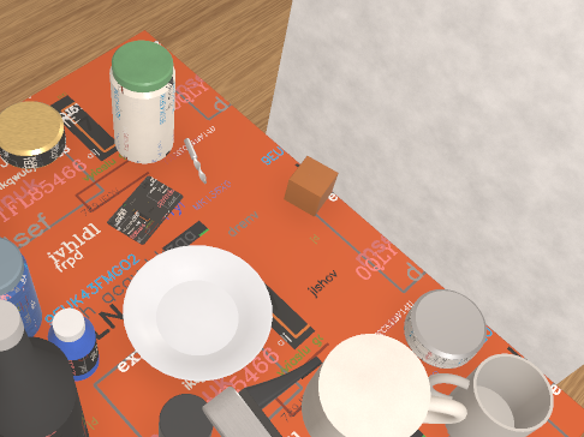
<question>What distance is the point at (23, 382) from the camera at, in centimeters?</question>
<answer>52.7 cm.</answer>
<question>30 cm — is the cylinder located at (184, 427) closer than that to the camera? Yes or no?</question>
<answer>No.</answer>
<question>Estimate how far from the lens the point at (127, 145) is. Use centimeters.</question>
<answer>89.4 cm.</answer>
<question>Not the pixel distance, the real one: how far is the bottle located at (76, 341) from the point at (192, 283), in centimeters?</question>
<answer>17.6 cm.</answer>
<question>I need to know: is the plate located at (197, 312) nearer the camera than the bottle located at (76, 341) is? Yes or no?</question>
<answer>No.</answer>
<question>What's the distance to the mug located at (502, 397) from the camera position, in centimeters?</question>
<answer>82.8 cm.</answer>
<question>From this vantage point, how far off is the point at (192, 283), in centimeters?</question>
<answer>84.3 cm.</answer>
